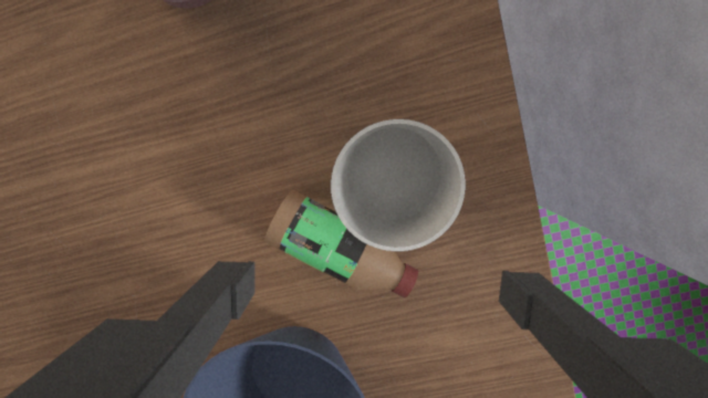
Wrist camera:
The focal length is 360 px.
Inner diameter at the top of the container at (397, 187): 9 cm
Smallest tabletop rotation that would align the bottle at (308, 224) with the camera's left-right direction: 27 deg
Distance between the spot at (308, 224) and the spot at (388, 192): 9 cm
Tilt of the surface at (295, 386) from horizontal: 0 deg
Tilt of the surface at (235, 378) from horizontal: 68 deg
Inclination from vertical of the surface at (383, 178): 90 deg
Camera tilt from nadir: 11 deg
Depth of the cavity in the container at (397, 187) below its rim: 8 cm
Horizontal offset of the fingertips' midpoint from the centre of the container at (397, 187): 2 cm
